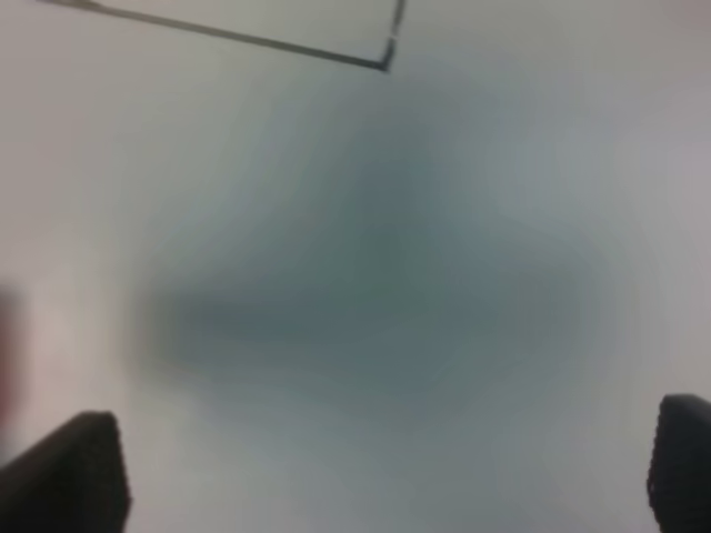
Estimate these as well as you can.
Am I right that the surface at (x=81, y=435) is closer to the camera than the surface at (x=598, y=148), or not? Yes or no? Yes.
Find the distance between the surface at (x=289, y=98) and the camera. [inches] 8.4
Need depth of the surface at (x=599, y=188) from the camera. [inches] 9.1
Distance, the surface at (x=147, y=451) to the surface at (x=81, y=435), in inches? 4.4
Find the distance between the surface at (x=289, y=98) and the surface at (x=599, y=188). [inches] 4.3
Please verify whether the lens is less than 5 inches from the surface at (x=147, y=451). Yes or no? No.
